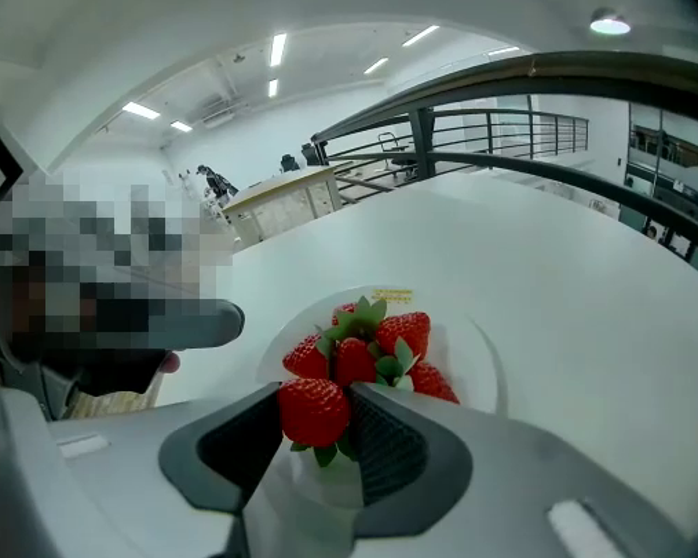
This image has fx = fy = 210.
(1) For this image, determine the depth of the single strawberry at (311, 414). Use inches. Don't use digits.
Solution: Four inches.
(2) What's the depth to the spot at (321, 222)? Use inches. Don't use digits.
Solution: Fifteen inches.
(3) how far apart the small round plate at (485, 354) and the spot at (329, 182)
Use inches. Don't use digits.
Solution: Fifty-six inches.
(4) Distance from camera to the spot at (205, 112) minus distance to the spot at (266, 354): what is it? Use inches. Don't use digits.
Solution: One hundred forty-five inches.
(5) Say the depth of the small round plate at (485, 354). Use inches. Don't use digits.
Solution: Four inches.
(6) the depth at the spot at (223, 360)? Use inches. Don't use digits.
Solution: Six inches.
(7) Compare the depth of the spot at (329, 182) and the spot at (355, 128). Which is farther?
Solution: The spot at (329, 182).
(8) What distance separates the spot at (263, 250) from the camera? Use inches. Don't use digits.
Solution: Fourteen inches.
